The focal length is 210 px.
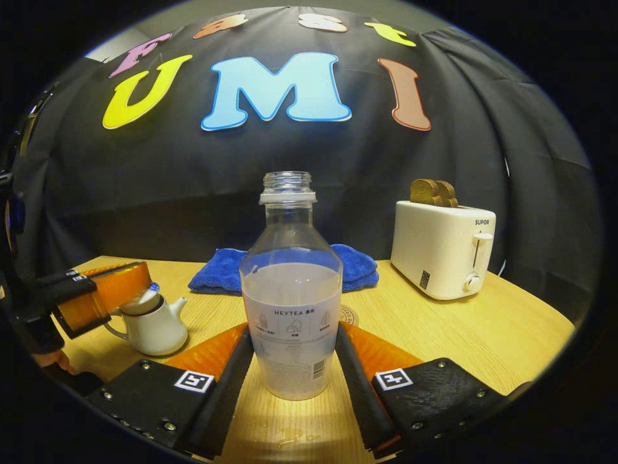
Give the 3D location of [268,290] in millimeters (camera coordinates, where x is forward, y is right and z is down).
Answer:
(95, -20, 32)

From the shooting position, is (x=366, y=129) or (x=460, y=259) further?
(x=366, y=129)

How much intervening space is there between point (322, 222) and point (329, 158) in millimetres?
159

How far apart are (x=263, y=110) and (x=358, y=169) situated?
0.861ft

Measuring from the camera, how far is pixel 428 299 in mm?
274

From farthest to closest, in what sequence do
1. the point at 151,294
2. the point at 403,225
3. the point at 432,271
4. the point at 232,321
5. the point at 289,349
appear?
the point at 403,225 > the point at 432,271 > the point at 232,321 > the point at 151,294 > the point at 289,349

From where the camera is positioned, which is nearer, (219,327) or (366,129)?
(219,327)

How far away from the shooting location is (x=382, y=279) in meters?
0.365

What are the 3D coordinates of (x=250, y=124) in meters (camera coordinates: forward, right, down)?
(0.376, -0.123, -0.269)

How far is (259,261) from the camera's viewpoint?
101 millimetres

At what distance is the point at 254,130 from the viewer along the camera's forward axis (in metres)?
0.380

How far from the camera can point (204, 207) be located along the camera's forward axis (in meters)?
0.404

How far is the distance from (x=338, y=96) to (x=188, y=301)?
0.576 meters

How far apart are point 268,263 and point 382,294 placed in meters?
0.271

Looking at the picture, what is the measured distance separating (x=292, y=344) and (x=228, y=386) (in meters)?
0.045

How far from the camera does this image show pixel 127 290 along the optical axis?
0.358 ft

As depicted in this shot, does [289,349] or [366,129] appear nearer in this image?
[289,349]

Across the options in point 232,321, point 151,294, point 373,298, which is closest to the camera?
point 151,294

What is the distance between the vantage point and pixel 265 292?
9.5 centimetres

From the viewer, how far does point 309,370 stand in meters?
0.103

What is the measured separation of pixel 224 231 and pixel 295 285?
37.5 centimetres

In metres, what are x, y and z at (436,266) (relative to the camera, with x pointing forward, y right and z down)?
(0.259, 0.192, 0.056)

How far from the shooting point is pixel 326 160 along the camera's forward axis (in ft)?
1.355
